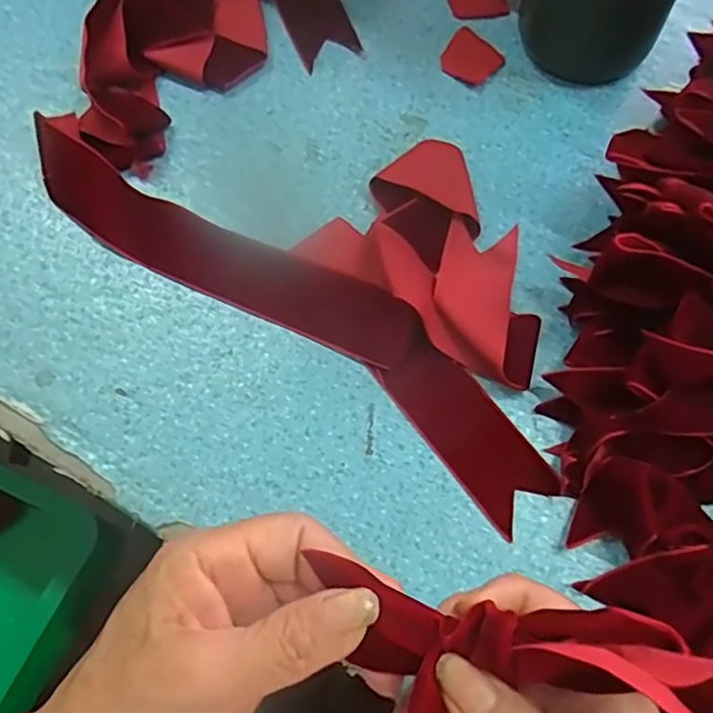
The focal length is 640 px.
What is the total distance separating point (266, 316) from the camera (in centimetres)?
33.3

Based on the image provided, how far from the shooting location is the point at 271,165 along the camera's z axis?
0.371 metres

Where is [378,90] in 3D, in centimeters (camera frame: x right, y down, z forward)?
(1.3, -15.8, 38.7)

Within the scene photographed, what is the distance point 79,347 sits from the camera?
1.075 ft

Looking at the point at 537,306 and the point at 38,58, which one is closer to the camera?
the point at 537,306

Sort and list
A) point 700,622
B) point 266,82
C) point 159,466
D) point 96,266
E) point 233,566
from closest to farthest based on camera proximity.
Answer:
point 233,566
point 700,622
point 159,466
point 96,266
point 266,82

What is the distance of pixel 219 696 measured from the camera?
177mm

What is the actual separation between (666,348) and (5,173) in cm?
36.0

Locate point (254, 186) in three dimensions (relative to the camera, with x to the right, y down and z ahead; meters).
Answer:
(-0.058, -0.096, 0.366)

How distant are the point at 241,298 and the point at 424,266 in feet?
0.317

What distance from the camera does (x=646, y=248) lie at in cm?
26.5

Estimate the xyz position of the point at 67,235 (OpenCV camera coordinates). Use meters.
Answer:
(-0.157, -0.065, 0.355)

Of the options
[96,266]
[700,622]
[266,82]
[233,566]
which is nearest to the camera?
[233,566]

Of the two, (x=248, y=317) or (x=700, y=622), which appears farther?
(x=248, y=317)

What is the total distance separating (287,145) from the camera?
0.376 meters

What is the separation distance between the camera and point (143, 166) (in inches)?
14.50

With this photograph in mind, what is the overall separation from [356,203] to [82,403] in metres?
0.177

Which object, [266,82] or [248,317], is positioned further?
[266,82]

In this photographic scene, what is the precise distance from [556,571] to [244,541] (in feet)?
0.483

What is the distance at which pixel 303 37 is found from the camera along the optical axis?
1.331 ft

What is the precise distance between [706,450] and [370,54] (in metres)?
0.296

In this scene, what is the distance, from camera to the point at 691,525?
0.268 metres

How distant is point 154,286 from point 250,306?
0.053 m
